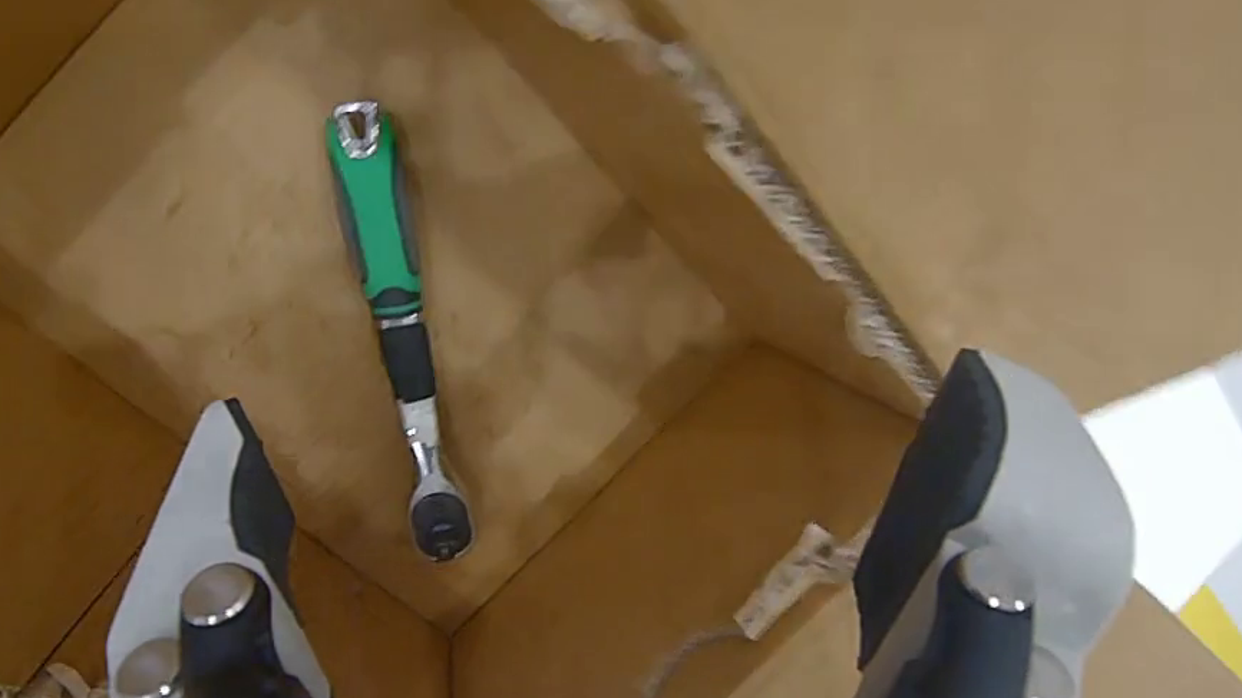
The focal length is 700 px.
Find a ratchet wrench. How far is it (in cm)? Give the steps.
Pixel: (390, 306)
Endpoints: (354, 100), (442, 562)
Apparent span = √((442 − 354)² + (562 − 100)²) = 470 px
True span ≈ 20.3 cm
Depth = focal length × true span / apparent span = 700 × 20.3 / 470 = 30.2 cm
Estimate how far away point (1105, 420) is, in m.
0.437
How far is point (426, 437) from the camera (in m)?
0.309
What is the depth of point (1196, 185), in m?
0.152
